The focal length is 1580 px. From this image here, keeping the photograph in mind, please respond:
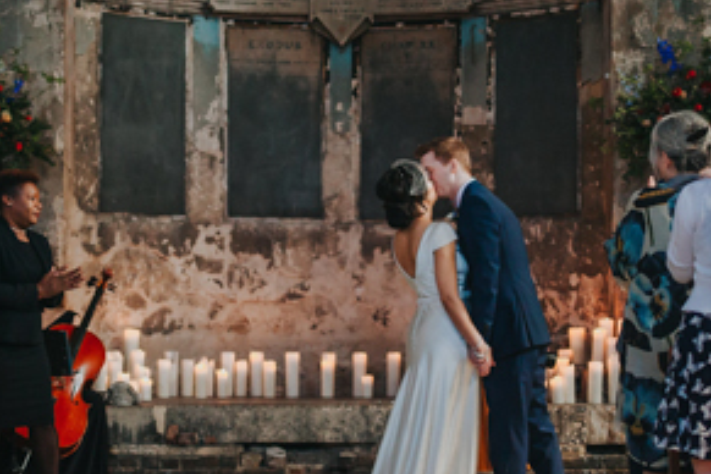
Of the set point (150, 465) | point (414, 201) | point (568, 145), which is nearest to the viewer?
point (414, 201)

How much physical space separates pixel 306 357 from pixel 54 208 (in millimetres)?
2160

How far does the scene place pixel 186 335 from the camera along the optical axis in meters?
10.3

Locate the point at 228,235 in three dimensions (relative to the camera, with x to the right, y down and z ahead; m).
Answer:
(-0.85, -0.01, 10.51)

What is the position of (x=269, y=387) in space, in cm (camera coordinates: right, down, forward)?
(-49, 86, 906)

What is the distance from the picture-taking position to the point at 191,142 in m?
10.5

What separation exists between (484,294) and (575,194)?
3.78 metres

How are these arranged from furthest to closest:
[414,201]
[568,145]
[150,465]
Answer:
[568,145], [150,465], [414,201]

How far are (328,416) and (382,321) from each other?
7.25 feet

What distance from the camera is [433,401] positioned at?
625 cm

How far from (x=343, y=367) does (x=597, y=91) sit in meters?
2.49

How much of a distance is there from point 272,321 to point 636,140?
2820 millimetres

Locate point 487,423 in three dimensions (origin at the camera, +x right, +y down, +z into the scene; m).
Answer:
(0.57, 0.80, 6.83)

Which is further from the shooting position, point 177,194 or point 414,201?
point 177,194

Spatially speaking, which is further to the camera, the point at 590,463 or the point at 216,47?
the point at 216,47

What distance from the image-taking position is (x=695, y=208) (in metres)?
4.32

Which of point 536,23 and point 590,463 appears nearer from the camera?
point 590,463

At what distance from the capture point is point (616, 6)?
30.5 ft

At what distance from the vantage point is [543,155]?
10202 mm

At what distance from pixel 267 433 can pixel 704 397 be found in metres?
4.51

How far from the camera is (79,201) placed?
9931mm

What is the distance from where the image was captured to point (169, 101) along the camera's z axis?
1036 cm

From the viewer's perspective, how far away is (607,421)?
8.41 metres
